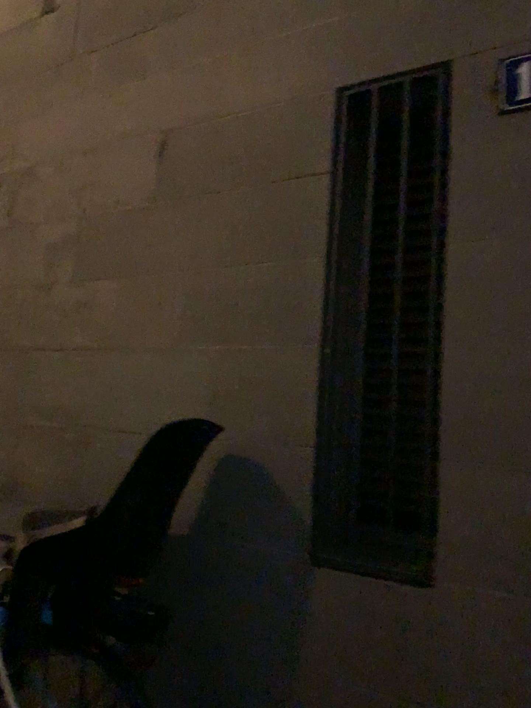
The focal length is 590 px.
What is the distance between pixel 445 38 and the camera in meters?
1.68

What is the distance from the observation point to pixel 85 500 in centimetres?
212

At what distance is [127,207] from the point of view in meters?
2.24

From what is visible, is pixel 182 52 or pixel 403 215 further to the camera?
pixel 182 52

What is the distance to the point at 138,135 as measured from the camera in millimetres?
2283

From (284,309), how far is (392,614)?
893 millimetres

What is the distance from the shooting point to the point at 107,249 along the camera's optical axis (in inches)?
89.1

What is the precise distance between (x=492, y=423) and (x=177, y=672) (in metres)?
1.20

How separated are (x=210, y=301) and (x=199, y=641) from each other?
1056 mm

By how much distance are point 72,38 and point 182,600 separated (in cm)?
232

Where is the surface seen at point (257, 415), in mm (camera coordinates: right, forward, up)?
(-22, 1809, -210)

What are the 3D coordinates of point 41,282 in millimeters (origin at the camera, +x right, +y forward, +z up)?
(-920, 2441, 265)

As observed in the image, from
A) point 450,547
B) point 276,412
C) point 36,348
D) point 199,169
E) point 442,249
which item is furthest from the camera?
point 36,348

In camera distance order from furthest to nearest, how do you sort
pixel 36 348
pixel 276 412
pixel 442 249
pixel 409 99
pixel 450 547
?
1. pixel 36 348
2. pixel 409 99
3. pixel 276 412
4. pixel 442 249
5. pixel 450 547

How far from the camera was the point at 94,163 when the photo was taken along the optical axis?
2.39 m

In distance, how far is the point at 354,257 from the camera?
1.95m

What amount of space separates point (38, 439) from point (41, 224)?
2.97ft

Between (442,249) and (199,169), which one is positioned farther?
(199,169)

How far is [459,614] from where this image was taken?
1.43 meters

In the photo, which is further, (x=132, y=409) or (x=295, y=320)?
(x=132, y=409)

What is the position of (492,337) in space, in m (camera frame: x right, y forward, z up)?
(0.57, 1.48, 0.02)

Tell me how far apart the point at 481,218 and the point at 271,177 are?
698mm

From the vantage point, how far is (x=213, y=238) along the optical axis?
2.01 metres
